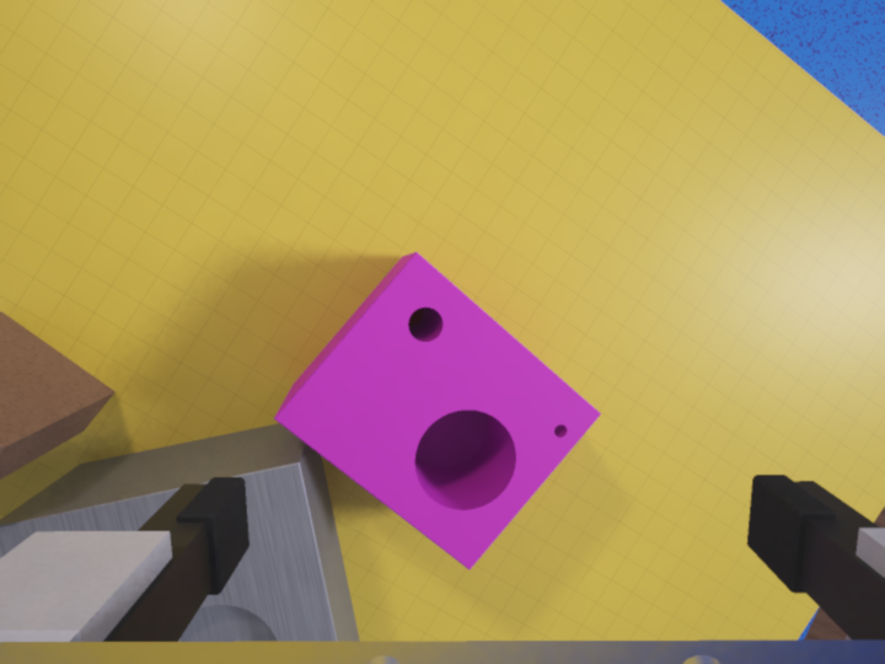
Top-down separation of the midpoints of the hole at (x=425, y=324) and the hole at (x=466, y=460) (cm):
5
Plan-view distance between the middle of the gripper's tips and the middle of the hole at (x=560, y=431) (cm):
5
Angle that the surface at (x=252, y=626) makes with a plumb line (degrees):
90
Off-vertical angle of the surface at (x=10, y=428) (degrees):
0
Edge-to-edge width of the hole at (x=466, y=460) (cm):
4
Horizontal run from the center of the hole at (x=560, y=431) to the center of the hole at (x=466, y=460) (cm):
4
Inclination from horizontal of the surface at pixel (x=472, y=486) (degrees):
90
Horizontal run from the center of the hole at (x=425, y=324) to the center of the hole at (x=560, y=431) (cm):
7
